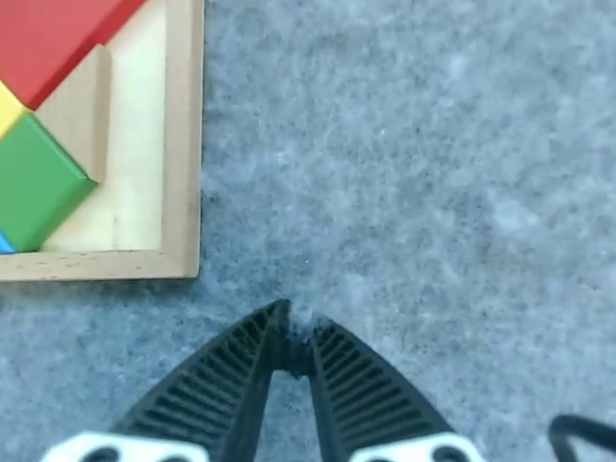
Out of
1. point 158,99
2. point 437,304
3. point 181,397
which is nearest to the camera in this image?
point 181,397

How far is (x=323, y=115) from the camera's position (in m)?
0.142

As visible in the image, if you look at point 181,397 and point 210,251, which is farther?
point 210,251

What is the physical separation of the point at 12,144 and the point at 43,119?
0.045ft

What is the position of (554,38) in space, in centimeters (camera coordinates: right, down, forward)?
(7.2, -5.9, 13.3)

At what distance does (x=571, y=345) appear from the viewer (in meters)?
0.123

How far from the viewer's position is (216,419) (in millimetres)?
84

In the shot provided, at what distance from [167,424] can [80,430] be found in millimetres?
86

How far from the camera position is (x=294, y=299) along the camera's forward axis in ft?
0.450

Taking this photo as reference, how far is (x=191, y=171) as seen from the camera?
0.465 feet

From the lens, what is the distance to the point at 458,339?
128mm

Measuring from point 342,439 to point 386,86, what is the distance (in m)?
0.105

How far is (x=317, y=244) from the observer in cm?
13.8

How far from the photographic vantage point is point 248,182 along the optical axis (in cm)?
14.4

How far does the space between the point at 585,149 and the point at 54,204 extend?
6.61 inches

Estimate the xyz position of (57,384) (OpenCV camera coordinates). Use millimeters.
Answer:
(-90, 52, 148)

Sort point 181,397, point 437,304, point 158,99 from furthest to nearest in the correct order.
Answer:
point 158,99
point 437,304
point 181,397

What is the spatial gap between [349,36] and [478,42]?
0.041 meters

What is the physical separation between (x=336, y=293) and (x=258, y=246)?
0.097 ft

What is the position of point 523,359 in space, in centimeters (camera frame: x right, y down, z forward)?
(5.8, 3.7, 12.4)

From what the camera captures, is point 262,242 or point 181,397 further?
point 262,242

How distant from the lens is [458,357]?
0.127 m
